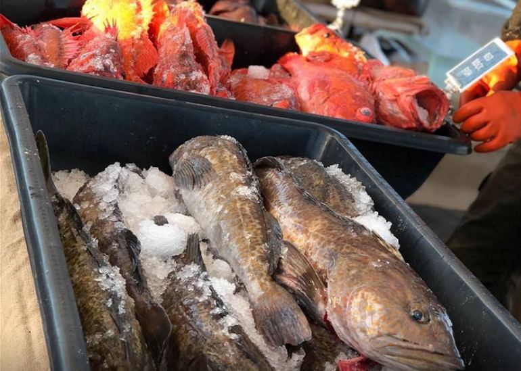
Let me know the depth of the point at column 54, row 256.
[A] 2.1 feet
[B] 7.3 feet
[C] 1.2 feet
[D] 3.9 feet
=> [D] 3.9 feet
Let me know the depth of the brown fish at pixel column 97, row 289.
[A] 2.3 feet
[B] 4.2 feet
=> [B] 4.2 feet
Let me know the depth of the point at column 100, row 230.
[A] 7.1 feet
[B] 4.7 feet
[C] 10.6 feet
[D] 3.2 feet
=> [B] 4.7 feet
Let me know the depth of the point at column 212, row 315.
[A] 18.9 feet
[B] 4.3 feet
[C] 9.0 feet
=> [B] 4.3 feet
